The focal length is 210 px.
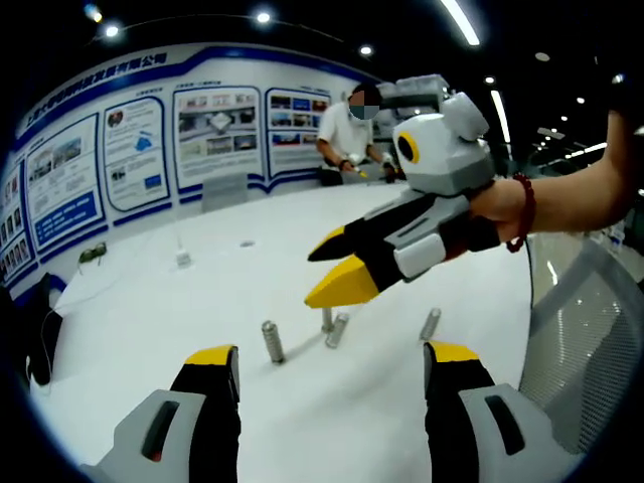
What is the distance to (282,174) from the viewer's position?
7.853 ft

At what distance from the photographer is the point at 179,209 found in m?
1.73

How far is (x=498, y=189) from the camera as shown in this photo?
0.12 m

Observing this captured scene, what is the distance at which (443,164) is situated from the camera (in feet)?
0.40

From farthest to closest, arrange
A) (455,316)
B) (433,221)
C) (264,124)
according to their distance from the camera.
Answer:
(264,124)
(455,316)
(433,221)

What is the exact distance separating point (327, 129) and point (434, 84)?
1.57 m

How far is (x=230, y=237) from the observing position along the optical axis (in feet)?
1.91

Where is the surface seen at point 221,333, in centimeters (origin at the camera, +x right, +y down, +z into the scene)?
(-14.1, 11.6, 24.4)

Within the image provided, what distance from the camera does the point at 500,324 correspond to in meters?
0.21

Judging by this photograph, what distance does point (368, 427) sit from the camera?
13.3cm

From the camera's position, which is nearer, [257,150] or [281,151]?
[257,150]

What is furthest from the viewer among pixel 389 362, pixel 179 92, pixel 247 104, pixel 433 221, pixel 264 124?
pixel 264 124

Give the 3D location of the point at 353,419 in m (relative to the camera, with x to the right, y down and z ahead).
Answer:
(0.023, 0.153, 0.143)

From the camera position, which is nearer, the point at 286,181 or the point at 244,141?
the point at 244,141

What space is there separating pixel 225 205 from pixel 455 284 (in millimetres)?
1730

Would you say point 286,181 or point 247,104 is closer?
point 247,104

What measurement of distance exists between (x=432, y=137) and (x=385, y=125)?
2869 mm

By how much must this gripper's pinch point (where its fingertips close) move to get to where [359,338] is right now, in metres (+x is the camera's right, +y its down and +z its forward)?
(0.035, 0.052, 0.122)

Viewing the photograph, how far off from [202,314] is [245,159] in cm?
215.4

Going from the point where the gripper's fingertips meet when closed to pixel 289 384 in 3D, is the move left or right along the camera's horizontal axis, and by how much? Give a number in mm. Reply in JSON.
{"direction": "left", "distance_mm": 42}

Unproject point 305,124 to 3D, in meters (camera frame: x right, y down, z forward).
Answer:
(-0.274, -1.532, 2.349)

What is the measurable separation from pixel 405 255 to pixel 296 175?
2.60m

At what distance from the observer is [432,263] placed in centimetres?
11.9

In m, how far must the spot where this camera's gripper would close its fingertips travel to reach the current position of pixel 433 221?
0.10

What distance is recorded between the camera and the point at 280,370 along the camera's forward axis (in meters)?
0.20

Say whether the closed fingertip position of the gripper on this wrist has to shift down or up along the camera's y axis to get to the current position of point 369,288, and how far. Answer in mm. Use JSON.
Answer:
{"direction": "up", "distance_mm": 33}

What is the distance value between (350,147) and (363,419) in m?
1.65
